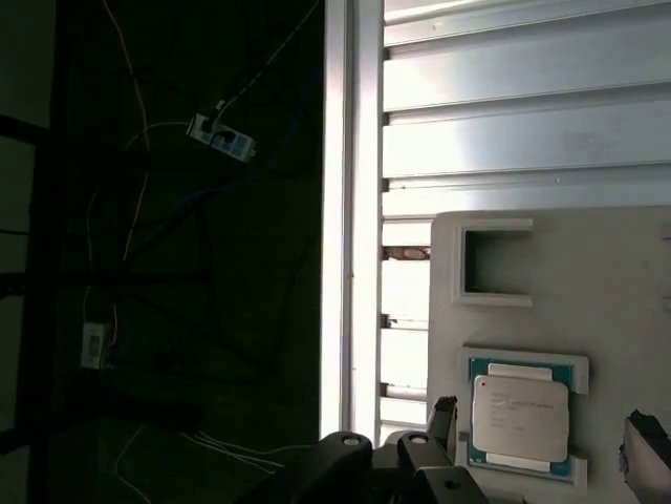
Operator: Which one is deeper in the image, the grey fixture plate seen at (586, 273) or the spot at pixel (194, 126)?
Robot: spot at pixel (194, 126)
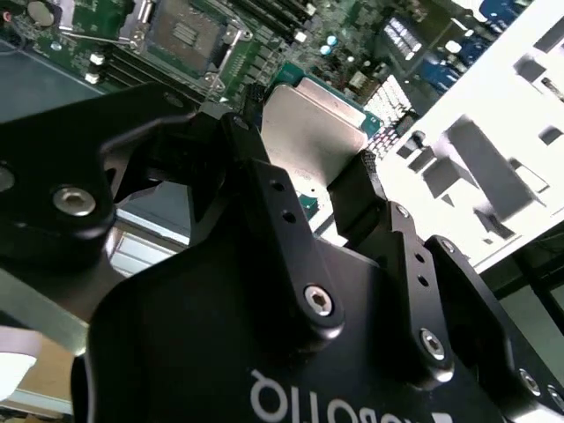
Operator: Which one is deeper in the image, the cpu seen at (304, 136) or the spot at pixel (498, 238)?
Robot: spot at pixel (498, 238)
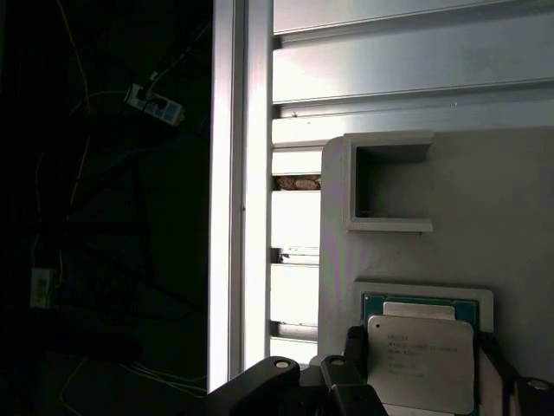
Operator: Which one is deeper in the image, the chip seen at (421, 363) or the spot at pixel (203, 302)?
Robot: spot at pixel (203, 302)
